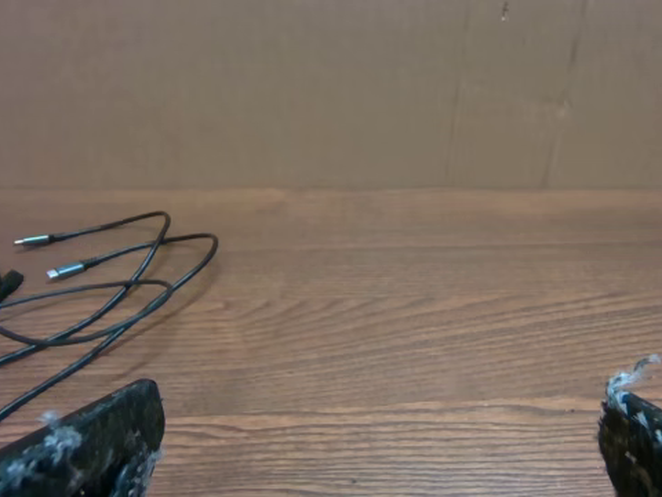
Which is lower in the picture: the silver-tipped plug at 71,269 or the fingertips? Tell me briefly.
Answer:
In the picture, the fingertips appear lower than the silver-tipped plug at 71,269.
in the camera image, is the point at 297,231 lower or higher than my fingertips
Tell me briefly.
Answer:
In the camera image, the point at 297,231 appears higher than the fingertips.
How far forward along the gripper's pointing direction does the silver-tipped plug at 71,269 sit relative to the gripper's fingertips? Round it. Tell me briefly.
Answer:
0.30 meters ahead.
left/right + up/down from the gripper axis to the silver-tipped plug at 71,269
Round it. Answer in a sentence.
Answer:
The gripper should go 0.30 meters to the left and 0.13 meters down.
